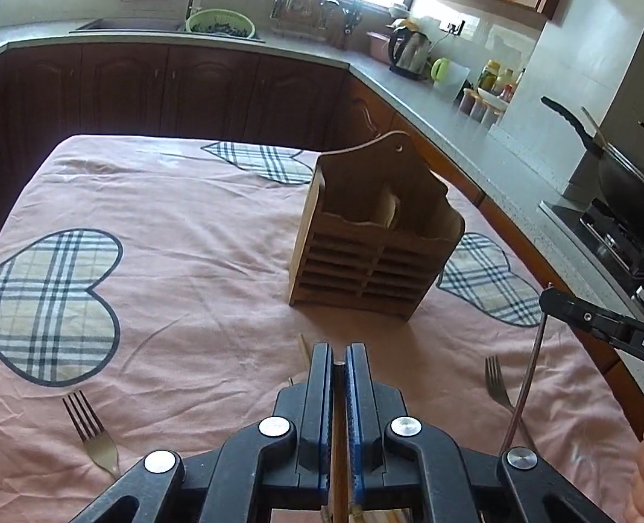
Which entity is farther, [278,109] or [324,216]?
[278,109]

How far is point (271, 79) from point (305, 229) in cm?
124.3

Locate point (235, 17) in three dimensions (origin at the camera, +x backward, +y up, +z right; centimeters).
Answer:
(-140.1, 109.3, -39.9)

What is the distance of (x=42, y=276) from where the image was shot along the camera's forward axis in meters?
0.33

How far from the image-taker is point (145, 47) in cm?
113.1

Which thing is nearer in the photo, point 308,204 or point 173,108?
point 308,204

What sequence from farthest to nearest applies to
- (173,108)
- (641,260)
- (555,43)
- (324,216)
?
1. (173,108)
2. (555,43)
3. (641,260)
4. (324,216)

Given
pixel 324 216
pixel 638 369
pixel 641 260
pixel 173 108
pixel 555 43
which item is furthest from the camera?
pixel 173 108

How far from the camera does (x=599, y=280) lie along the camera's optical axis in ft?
1.91

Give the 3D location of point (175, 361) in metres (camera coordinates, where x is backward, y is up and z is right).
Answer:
(-0.319, -0.092, -0.135)

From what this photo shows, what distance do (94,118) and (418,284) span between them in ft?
4.78

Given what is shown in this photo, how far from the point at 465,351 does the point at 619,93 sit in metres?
0.84

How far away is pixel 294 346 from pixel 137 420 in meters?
0.17

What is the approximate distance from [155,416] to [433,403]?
0.895ft

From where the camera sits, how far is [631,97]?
670mm

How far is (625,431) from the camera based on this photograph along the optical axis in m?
0.38

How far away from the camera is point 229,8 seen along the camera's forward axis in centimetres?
154.6

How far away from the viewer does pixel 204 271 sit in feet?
1.35

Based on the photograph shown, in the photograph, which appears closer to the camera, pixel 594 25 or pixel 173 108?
pixel 594 25

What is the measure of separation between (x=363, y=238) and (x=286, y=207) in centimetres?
21.8

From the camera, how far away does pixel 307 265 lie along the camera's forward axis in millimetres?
384

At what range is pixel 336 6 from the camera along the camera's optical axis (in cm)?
163.3

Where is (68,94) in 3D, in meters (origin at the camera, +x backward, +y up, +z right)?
(-1.130, 0.658, -1.012)
